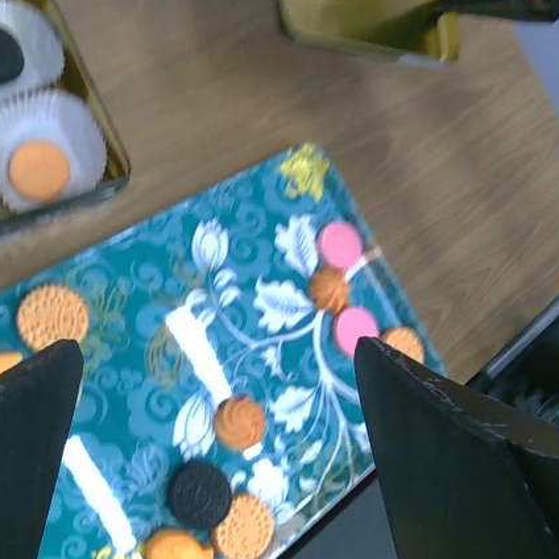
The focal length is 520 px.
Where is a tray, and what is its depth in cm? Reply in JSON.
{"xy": [227, 259], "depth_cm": 42.3}
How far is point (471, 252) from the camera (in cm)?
53.9
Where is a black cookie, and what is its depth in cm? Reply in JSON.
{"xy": [198, 491], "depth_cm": 36.3}
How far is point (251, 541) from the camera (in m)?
0.379
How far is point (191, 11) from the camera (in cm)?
45.6
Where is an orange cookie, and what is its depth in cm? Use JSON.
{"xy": [241, 537], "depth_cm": 37.7}
